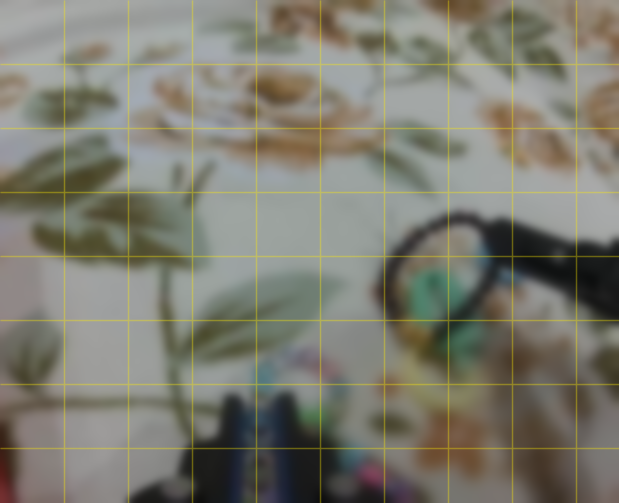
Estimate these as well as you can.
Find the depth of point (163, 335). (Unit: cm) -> 15.5 cm
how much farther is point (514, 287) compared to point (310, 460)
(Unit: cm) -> 14.0 cm
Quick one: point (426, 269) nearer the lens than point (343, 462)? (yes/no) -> no
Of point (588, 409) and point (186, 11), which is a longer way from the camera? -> point (186, 11)
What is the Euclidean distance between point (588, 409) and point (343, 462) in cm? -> 15.7 cm
